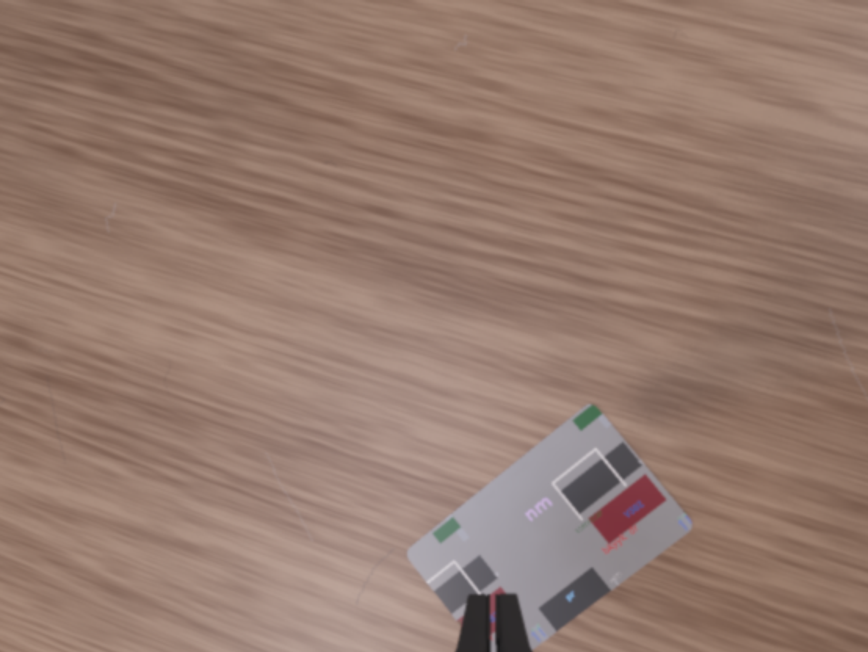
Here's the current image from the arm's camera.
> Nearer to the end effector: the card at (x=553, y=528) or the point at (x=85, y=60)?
The jaws are nearer to one of the point at (x=85, y=60) and the card at (x=553, y=528), namely the card at (x=553, y=528).
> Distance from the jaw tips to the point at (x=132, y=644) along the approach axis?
The point at (x=132, y=644) lies ahead of the gripper tips, along the gripper axis, by 0.075 m.
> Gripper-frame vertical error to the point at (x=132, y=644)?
In the gripper frame, the point at (x=132, y=644)'s up/down displacement from the approach line is 0.070 m down.
